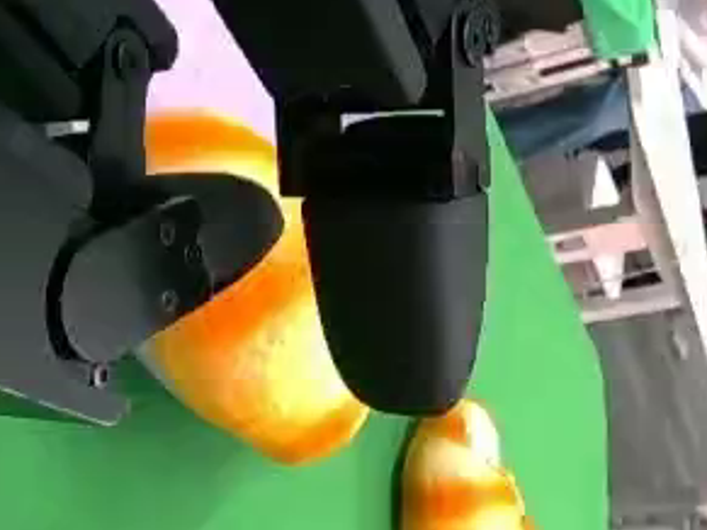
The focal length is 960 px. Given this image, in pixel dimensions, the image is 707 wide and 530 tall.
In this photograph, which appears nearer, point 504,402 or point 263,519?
point 263,519

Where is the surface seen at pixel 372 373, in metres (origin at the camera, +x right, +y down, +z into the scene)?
(0.003, 0.017, 0.154)

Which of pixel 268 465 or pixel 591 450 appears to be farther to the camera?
pixel 591 450

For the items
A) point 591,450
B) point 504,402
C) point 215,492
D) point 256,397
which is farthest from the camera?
point 591,450

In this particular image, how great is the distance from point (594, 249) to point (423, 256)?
136.2 cm

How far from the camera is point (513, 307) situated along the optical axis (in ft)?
2.116

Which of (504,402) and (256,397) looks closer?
(256,397)

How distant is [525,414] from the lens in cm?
62.2

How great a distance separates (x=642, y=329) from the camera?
2734 mm

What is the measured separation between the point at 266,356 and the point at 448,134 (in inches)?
4.14

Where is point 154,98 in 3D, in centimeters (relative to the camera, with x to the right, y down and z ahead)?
(-6.2, -5.2, 29.6)

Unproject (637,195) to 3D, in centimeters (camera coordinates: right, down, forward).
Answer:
(39.7, -9.8, 133.7)

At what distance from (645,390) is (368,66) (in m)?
2.815

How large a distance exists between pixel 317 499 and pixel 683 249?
1.202 m

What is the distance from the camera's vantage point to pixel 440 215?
0.140 meters

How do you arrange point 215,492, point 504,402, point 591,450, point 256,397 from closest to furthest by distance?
point 256,397 < point 215,492 < point 504,402 < point 591,450

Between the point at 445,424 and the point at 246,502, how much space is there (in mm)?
134

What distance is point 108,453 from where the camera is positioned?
0.257 metres

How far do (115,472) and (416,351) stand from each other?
137mm

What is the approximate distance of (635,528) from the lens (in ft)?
8.967

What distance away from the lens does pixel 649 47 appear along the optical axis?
1134 mm

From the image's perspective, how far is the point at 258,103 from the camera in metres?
0.361

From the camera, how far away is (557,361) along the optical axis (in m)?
0.727
